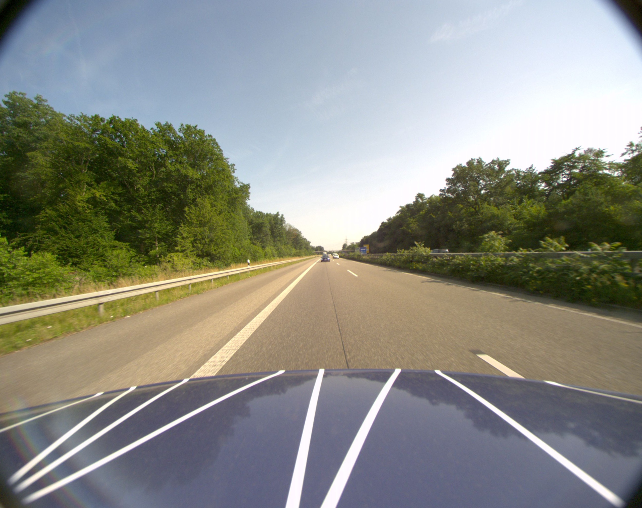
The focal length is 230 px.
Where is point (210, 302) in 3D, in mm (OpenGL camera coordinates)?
(-4191, -1732, -8444)

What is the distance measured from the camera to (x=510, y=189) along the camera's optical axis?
5980cm

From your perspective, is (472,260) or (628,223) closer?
(472,260)

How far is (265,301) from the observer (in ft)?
27.2

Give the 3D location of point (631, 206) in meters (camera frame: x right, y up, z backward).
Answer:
(31.44, 5.08, -22.91)

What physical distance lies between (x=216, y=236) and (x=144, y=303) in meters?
27.0

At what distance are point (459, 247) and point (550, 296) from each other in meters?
55.0

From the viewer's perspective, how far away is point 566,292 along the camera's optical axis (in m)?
6.33

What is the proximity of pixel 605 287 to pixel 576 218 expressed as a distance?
33.8 metres

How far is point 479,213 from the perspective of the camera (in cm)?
5319

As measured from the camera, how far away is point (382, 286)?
11.0 metres

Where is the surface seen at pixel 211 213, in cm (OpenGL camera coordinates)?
(-1576, 609, -3218)

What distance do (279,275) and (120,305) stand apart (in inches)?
480

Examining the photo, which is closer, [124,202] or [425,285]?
[425,285]

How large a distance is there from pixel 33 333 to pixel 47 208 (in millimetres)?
39069

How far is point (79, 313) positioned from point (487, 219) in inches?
2369

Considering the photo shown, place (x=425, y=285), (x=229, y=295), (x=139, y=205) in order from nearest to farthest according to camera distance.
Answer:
(x=229, y=295), (x=425, y=285), (x=139, y=205)

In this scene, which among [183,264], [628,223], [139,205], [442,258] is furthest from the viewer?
[139,205]

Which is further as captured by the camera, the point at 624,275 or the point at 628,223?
the point at 628,223

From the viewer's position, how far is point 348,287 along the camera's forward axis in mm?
10882

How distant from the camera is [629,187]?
25.7m

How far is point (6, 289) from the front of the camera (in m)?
15.1

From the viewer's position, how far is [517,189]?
53532 millimetres
